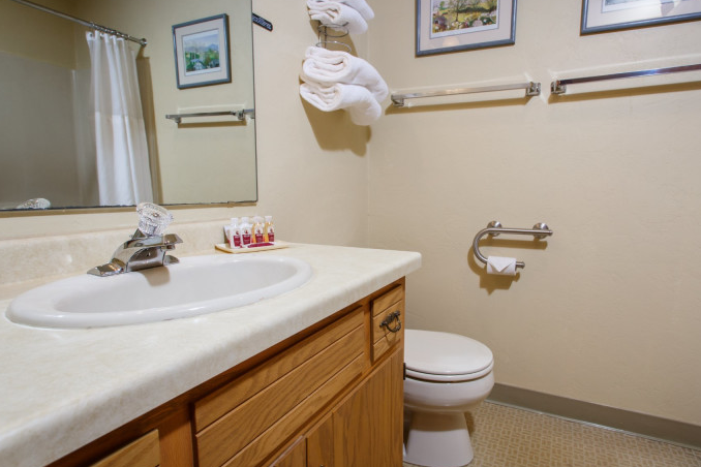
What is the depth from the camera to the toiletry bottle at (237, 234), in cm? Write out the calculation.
Opposite edges: (236, 218), (236, 248)
Physical size across the view ≈ 8.2 cm
Size in pixels = 248 - 218 = 30 px
Focal length ≈ 360 px
Distance = focal length * physical size / size in pixels = 360 * 8.2 / 30 = 98.4 cm
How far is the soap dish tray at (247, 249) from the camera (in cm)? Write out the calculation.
Opposite edges: (214, 248), (288, 246)
Physical size across the view ≈ 20.6 cm
Size in pixels = sqrt((288 - 214)^2 + (248 - 246)^2) = 74 px
Distance = focal length * physical size / size in pixels = 360 * 20.6 / 74 = 100.2 cm
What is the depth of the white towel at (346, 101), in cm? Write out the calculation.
Opposite edges: (300, 84), (381, 116)
Physical size across the view ≈ 30.4 cm
Size in pixels = sqrt((381 - 300)^2 + (116 - 84)^2) = 87 px
Distance = focal length * physical size / size in pixels = 360 * 30.4 / 87 = 125.8 cm
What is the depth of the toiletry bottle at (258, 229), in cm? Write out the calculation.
Opposite edges: (257, 215), (257, 243)
Physical size across the view ≈ 8.0 cm
Size in pixels = 243 - 215 = 28 px
Distance = focal length * physical size / size in pixels = 360 * 8.0 / 28 = 102.9 cm
